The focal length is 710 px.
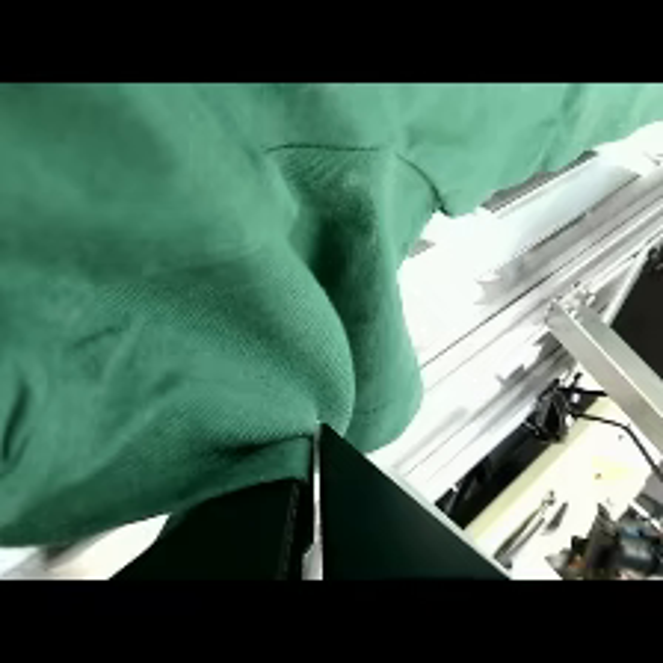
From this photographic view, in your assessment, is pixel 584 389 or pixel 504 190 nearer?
pixel 504 190

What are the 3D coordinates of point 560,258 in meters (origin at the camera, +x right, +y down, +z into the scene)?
(0.153, -0.051, 0.430)

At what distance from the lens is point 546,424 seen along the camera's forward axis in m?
0.594

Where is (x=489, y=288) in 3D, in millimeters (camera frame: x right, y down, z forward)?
(93, -28, 366)

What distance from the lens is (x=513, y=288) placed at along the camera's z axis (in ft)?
1.302

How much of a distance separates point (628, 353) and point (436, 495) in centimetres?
15.8

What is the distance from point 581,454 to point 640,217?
1.139 feet

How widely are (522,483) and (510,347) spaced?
1.023 feet

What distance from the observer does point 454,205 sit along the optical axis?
0.826ft

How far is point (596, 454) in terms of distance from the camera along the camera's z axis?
80.8cm

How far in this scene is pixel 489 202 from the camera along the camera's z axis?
0.972 feet

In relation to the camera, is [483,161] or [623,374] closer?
[483,161]

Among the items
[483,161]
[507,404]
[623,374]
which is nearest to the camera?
[483,161]

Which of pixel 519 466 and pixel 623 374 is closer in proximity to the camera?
pixel 623 374

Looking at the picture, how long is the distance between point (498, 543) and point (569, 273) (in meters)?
0.411

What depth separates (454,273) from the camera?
12.39 inches

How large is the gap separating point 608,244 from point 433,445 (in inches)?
6.83

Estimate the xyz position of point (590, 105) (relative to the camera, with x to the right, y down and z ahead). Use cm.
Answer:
(11.3, -9.5, 28.5)

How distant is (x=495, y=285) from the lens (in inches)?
14.61

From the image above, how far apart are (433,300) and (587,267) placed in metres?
0.172

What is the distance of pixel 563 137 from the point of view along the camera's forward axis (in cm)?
28.5

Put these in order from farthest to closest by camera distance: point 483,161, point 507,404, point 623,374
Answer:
point 507,404
point 623,374
point 483,161

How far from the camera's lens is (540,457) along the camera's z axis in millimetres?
689
